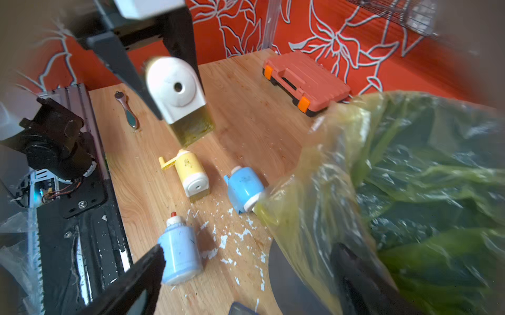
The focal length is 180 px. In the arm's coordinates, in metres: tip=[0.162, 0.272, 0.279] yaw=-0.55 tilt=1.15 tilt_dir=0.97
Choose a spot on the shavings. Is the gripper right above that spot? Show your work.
Shavings: at (223, 243)
Spot straight below the gripper: (230, 289)
Offset right in the picture ~ -0.017 m
Offset up in the picture ~ 0.067 m
Picture right, in the arm's axes = (cos(yaw), sin(yaw)) = (cos(-0.55), sin(-0.55)) = (0.853, -0.523)
Picture up, in the arm's axes = (-sin(yaw), cos(yaw)) = (0.523, 0.853)
Move = offset right * picture right + offset up * picture up = -0.017 * (0.853, -0.523) + 0.067 * (0.523, 0.853) = (0.021, 0.066) m
New position = tip + move = (0.162, 0.272) + (0.021, 0.066) = (0.183, 0.338) m
Length of the move = sqrt(0.021**2 + 0.066**2) = 0.069 m
Lined up (within 0.02 m)? 0.069 >= 0.02, so no
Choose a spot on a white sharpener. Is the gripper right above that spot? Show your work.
White sharpener: at (175, 87)
Spot straight below the gripper: (230, 289)
Offset right in the picture ~ -0.069 m
Offset up in the picture ~ 0.123 m
Picture right, in the arm's axes = (cos(yaw), sin(yaw)) = (cos(-0.55), sin(-0.55)) = (0.853, -0.523)
Picture up, in the arm's axes = (-sin(yaw), cos(yaw)) = (0.523, 0.853)
Move = offset right * picture right + offset up * picture up = -0.069 * (0.853, -0.523) + 0.123 * (0.523, 0.853) = (0.005, 0.141) m
New position = tip + move = (0.162, 0.272) + (0.005, 0.141) = (0.167, 0.413) m
Length of the move = sqrt(0.005**2 + 0.141**2) = 0.141 m
Lined up (within 0.02 m)? 0.141 >= 0.02, so no
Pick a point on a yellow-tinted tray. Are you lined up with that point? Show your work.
Yellow-tinted tray: at (196, 128)
Spot straight below the gripper: (230, 289)
Offset right in the picture ~ -0.055 m
Offset up in the picture ~ 0.120 m
Picture right, in the arm's axes = (cos(yaw), sin(yaw)) = (cos(-0.55), sin(-0.55)) = (0.853, -0.523)
Picture up, in the arm's axes = (-sin(yaw), cos(yaw)) = (0.523, 0.853)
Move = offset right * picture right + offset up * picture up = -0.055 * (0.853, -0.523) + 0.120 * (0.523, 0.853) = (0.016, 0.131) m
New position = tip + move = (0.162, 0.272) + (0.016, 0.131) = (0.178, 0.403) m
Length of the move = sqrt(0.016**2 + 0.131**2) = 0.132 m
Lined up (within 0.02 m)? 0.132 >= 0.02, so no
